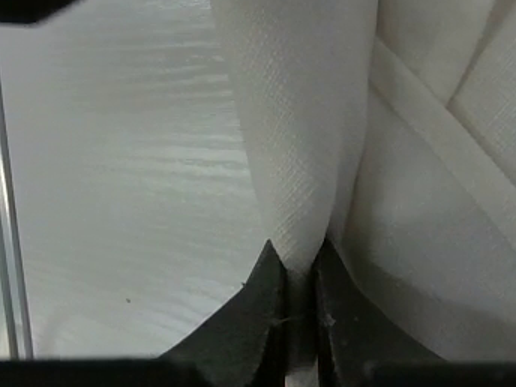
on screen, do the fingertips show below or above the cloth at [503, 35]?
below
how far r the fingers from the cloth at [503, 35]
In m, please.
approx. 0.072 metres
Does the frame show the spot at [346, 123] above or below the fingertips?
above
